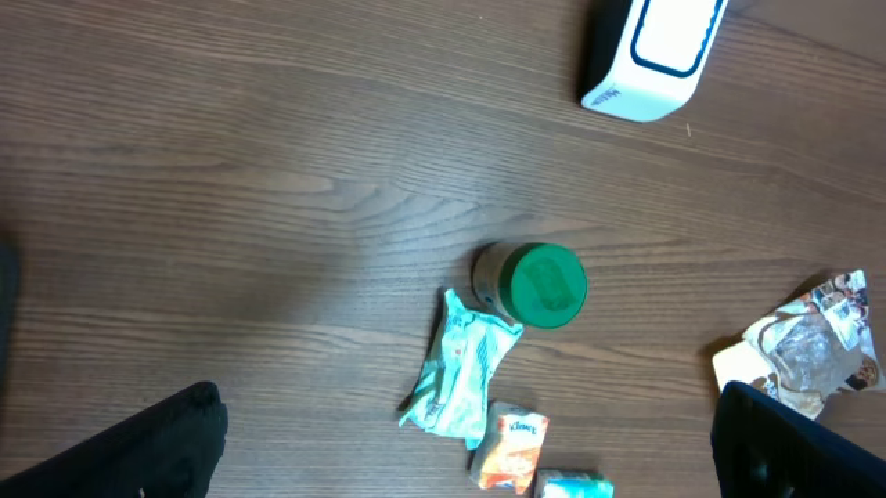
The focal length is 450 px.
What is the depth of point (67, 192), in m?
0.324
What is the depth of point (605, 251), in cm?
45.1
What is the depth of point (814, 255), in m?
0.532
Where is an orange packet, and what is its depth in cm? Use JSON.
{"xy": [505, 458], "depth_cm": 39.2}
